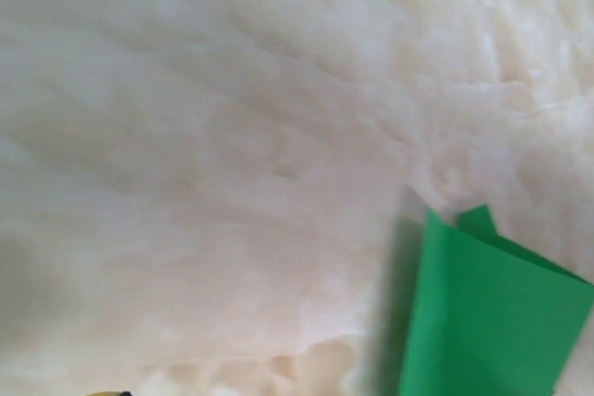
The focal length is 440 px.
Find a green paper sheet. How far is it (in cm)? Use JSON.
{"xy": [499, 314], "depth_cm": 19.4}
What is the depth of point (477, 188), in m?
0.224
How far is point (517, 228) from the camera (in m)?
0.250
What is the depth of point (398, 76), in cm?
18.6
